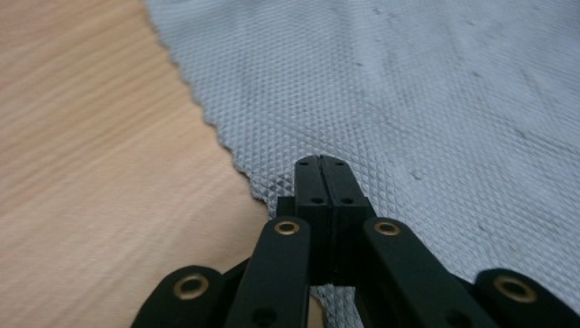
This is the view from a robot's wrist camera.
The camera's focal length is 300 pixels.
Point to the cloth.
x=426, y=89
